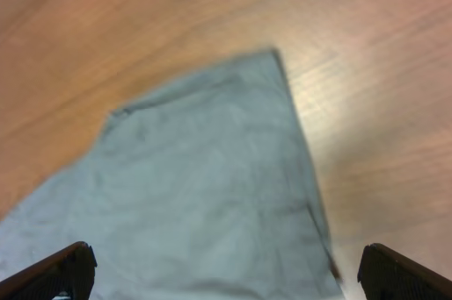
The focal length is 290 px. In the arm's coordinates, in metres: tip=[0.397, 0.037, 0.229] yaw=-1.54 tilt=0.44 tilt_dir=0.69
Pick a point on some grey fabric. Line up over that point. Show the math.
Grey fabric: at (187, 197)
Where the gripper would land: (286, 167)
Error right in the image ~ -0.123 m
Error up in the image ~ -0.046 m
Image right, in the arm's axes = (cos(yaw), sin(yaw)) = (cos(-1.54), sin(-1.54)) = (0.031, -1.000)
Image up, in the arm's axes = (-sin(yaw), cos(yaw)) = (1.000, 0.031)
Move = error right * image right + error up * image up = -0.123 * (0.031, -1.000) + (-0.046) * (1.000, 0.031) = (-0.050, 0.122) m
Target = tip + move = (0.397, 0.037) + (-0.050, 0.122) = (0.347, 0.159) m
Length of the move = sqrt((-0.050)**2 + 0.122**2) = 0.132 m
Lined up to begin with (within 0.02 m)? 0.132 >= 0.02, so no
